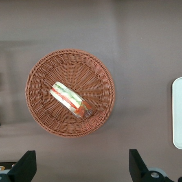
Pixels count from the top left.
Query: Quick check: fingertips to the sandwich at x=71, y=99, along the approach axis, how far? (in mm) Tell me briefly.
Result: 315 millimeters along the approach axis.
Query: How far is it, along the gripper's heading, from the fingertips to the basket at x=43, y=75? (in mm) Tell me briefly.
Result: 402 millimeters ahead.
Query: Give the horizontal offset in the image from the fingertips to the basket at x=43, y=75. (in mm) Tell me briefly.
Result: Looks like 160 millimeters to the left.
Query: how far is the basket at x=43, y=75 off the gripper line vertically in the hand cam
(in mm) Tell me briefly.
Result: Nudge it 51 millimeters up.
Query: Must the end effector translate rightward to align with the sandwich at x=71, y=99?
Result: no
